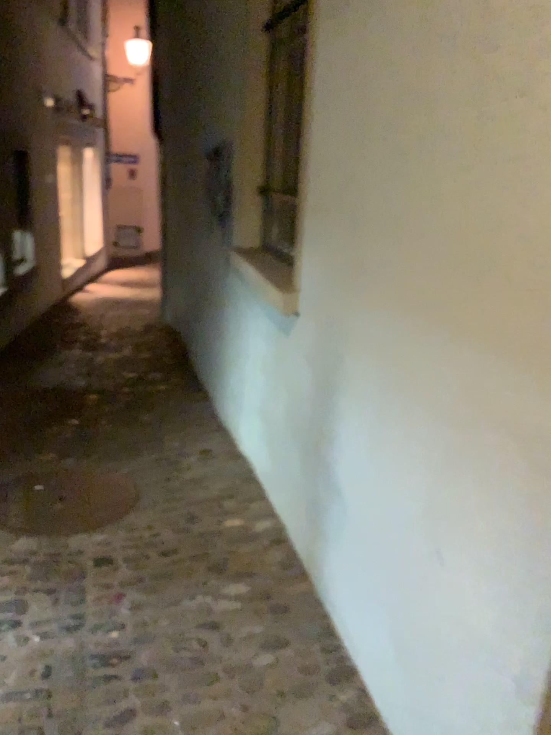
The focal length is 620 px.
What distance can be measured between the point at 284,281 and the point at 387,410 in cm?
135

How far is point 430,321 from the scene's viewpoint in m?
1.43

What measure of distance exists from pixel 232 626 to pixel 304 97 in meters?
2.21

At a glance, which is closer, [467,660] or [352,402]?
[467,660]

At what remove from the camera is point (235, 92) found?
13.4 ft

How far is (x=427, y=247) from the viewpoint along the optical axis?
144cm

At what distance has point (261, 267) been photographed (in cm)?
308

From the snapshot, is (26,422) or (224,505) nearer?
(224,505)

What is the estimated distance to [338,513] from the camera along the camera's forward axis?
6.81 ft

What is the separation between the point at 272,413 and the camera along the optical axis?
10.1 feet

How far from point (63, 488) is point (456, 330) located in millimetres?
2287

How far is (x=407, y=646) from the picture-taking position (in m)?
1.55

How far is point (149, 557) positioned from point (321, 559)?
69 cm

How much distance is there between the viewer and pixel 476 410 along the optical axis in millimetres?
1222

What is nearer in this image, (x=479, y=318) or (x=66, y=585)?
(x=479, y=318)

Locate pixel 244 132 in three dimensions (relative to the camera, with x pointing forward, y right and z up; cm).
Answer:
(347, -17, 128)

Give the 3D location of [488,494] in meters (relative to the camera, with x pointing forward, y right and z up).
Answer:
(1.17, 0.41, -0.26)

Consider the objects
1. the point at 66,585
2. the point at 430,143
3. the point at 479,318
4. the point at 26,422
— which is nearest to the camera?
the point at 479,318

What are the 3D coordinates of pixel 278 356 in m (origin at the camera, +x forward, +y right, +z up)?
(3.00, 0.02, 0.02)

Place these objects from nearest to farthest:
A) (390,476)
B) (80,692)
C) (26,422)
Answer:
(390,476), (80,692), (26,422)

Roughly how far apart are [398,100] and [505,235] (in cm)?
68

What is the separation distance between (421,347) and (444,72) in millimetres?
618

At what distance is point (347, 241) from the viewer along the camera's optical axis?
2.00 meters
